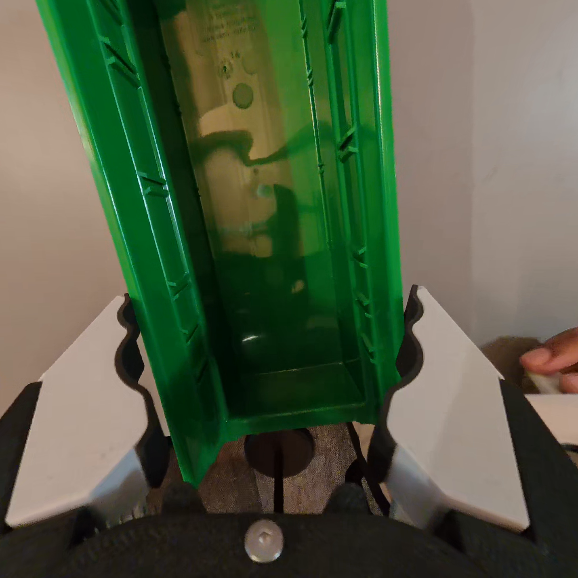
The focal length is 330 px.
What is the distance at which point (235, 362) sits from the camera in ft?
0.714

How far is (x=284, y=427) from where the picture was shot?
19.0 centimetres

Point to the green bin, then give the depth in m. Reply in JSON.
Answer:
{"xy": [259, 183], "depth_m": 0.198}

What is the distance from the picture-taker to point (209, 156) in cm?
19.5

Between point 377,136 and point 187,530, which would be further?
point 377,136

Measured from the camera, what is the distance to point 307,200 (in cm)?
19.9

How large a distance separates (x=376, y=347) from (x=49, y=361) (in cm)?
27.1

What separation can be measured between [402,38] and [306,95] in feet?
0.269

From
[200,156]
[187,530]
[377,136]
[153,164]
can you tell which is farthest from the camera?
[200,156]

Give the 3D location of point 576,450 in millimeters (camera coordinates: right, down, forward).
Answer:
(162, 93, 188)

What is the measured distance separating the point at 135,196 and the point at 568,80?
0.269m

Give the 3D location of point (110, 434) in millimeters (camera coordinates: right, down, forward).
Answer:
(-39, 32, 66)

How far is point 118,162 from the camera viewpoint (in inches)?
4.84

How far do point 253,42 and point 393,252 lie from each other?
14.3 cm

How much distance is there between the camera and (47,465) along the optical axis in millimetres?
58

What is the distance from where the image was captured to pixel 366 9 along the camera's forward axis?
4.65 inches

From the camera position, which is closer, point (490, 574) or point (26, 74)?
point (490, 574)

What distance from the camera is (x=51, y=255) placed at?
24.2 cm
